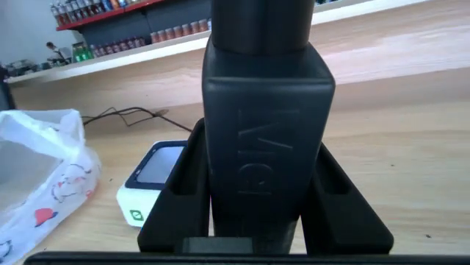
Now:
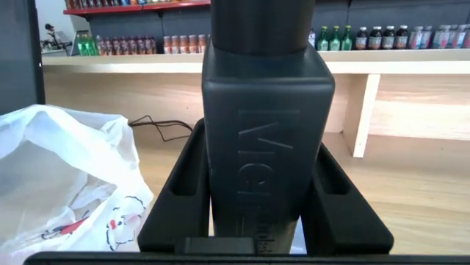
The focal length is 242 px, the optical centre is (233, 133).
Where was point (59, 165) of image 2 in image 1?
[36, 155]
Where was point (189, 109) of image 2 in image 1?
[149, 96]
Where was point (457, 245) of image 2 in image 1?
hidden
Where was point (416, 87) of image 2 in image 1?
[324, 39]
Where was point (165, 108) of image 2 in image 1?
[130, 99]
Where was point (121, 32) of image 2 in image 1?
[110, 36]
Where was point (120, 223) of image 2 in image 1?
[63, 182]
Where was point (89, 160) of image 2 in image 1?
[47, 145]
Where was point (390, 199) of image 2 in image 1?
hidden
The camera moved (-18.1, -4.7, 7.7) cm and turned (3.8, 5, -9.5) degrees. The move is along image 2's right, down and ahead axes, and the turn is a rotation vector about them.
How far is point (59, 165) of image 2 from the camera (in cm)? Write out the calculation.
Match in image 1: (36, 155)
Lens distortion: small
Without the rotation = (36, 155) rotated by (-3.8, -5, 9.5) degrees = (-5, 136)
Shift in x = -5 - 59 = -64 px
Pixels from centre = -5 - 233 = -238 px
Depth = (focal length * move right - pixels from centre * move ahead) / shift = (242 * (-18.1) - (-238) * 7.7) / (-64) = (-4380.2 - (-1832.6)) / (-64) = -2547.6 / (-64) = 39.8 cm
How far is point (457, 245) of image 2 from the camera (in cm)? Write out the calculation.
Match in image 1: hidden, so can't triangulate
Depth by eye: about 27.8 cm
